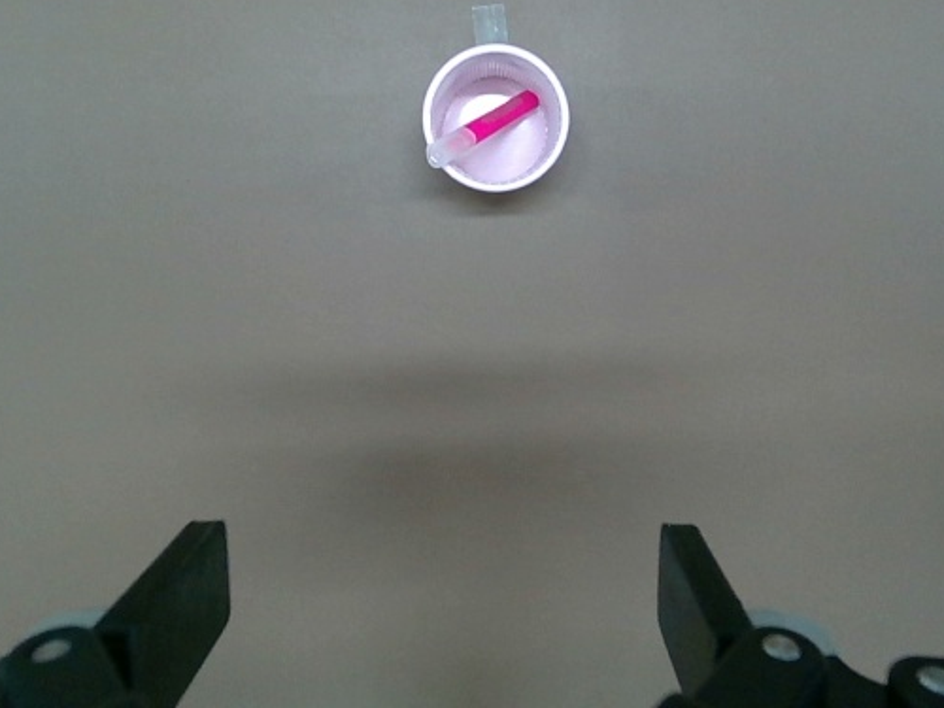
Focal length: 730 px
Query: Horizontal and vertical move so the jaws point at the pink cup located at (x=484, y=74)?
Result: 0.004 m right, 0.160 m up
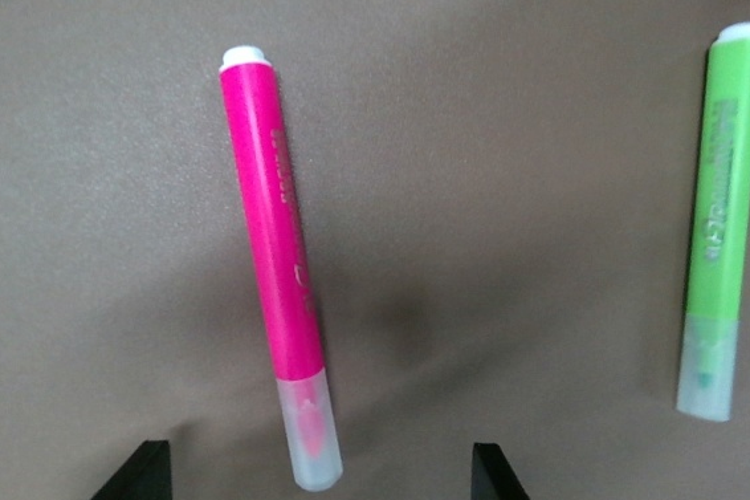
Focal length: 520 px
Query: Horizontal and vertical move so the jaws point at the pink marker located at (x=247, y=74)?
Result: 0.018 m left, 0.114 m up
